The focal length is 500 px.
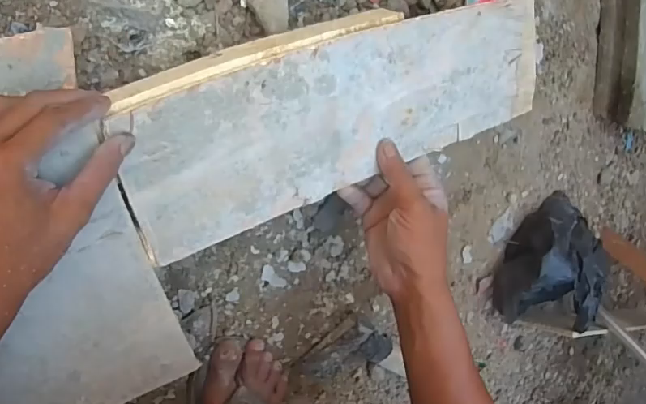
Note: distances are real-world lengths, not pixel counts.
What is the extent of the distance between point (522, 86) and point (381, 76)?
17.8 cm

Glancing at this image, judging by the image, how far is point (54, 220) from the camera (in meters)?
0.261

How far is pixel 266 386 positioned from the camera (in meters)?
0.514

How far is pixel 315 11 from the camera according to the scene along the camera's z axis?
0.428 metres

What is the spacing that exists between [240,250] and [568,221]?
45.1 centimetres

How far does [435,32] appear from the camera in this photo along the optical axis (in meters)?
0.392

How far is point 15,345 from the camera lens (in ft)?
1.054

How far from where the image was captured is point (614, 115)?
698mm

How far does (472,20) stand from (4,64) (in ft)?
1.238

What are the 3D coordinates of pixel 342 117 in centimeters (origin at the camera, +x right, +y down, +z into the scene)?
(1.5, -6.6, 38.6)

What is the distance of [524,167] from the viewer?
642 millimetres

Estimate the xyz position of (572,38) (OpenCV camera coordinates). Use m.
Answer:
(0.377, -0.247, 0.657)

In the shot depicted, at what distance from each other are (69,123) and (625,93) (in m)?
0.767

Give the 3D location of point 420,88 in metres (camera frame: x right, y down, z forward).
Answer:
(0.083, -0.096, 0.411)

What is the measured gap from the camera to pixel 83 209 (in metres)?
0.278

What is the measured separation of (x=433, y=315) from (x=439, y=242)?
6.1 cm

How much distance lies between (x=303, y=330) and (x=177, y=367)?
178 mm

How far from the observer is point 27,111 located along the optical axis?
24.9 centimetres
